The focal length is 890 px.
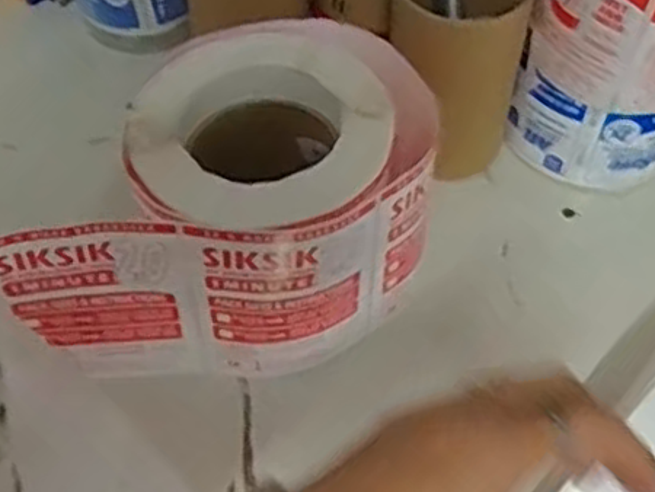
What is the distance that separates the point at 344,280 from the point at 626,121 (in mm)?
213

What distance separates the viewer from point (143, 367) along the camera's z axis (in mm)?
490

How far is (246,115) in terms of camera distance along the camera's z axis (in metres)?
0.466

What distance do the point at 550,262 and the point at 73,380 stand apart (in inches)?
11.47

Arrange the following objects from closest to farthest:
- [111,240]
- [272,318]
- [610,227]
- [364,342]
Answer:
1. [111,240]
2. [272,318]
3. [364,342]
4. [610,227]

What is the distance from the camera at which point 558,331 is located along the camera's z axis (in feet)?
1.716

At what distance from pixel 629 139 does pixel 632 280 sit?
0.086 meters

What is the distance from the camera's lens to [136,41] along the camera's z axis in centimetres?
64.3

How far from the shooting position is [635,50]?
467mm

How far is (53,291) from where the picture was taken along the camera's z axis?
43.5 centimetres

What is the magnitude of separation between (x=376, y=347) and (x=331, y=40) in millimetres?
174

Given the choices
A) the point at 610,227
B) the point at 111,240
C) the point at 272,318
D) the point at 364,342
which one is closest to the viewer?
the point at 111,240

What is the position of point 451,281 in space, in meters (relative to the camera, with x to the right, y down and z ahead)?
(0.075, 0.021, 0.536)

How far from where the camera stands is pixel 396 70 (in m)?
0.467

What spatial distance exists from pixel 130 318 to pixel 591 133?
11.60 inches

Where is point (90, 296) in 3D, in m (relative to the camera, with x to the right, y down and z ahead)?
(-0.118, 0.025, 0.441)

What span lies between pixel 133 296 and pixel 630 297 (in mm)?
292

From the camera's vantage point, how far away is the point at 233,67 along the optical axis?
459 mm

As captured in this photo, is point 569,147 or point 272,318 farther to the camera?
point 569,147

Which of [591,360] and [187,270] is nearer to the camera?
[187,270]

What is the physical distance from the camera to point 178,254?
416mm

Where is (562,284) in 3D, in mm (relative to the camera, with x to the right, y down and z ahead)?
(142, 23, 542)

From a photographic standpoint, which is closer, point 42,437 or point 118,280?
point 118,280
